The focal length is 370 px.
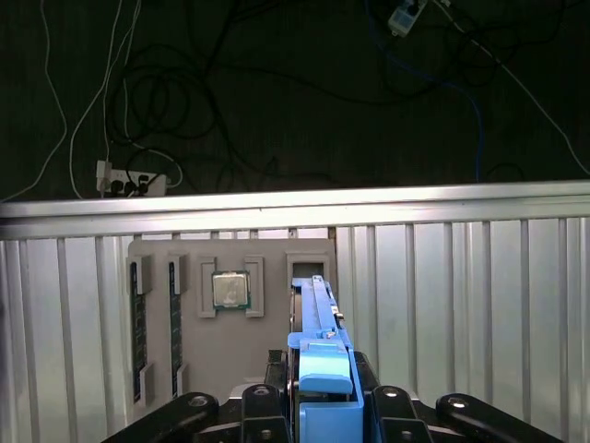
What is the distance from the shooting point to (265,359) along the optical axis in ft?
1.205

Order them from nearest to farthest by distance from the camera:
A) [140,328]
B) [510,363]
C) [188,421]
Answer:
[188,421] → [140,328] → [510,363]

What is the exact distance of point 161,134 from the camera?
46.78 inches

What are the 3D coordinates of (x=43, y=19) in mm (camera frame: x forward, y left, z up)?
(1174, 818, 672)

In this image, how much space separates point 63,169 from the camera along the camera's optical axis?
119.0 centimetres

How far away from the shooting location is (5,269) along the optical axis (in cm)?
36.8

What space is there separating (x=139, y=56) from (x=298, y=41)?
1.705ft

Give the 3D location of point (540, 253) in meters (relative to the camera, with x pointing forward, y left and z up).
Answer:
(0.375, -0.255, -0.028)

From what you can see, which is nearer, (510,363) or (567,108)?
(510,363)

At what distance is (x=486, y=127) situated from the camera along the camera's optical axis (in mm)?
1214

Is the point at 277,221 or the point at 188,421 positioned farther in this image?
the point at 277,221

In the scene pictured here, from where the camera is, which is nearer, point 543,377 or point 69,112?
point 543,377

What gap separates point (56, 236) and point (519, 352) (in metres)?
0.494

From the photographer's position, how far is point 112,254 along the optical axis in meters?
0.370

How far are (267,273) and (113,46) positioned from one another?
1.175 meters

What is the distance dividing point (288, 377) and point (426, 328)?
289mm

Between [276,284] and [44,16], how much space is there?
1.355m

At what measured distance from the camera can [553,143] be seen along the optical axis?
1.224 meters

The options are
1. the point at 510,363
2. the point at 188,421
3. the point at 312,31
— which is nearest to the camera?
the point at 188,421

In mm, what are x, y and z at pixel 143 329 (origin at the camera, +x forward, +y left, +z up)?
(357, 150, -101)

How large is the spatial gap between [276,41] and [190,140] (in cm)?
42.8

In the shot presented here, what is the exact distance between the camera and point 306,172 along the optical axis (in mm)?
1201

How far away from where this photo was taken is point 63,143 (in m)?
1.189
